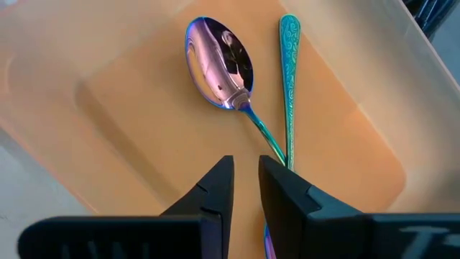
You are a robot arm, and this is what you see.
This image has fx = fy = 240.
How far to the left or right of where the gripper is pointing is the silver spoon near (218, 57)? A rough figure will do. -> left 17 millimeters
What's the offset between my fingertips and the teal handle near (290, 24), per axis of my own frame? A rough figure will do. -> right 37 millimeters, up 68 millimeters, forward 103 millimeters
How far ahead of your fingertips is the silver spoon near (218, 57), counting only the way the gripper faces? A rough figure will do. -> 58 millimeters
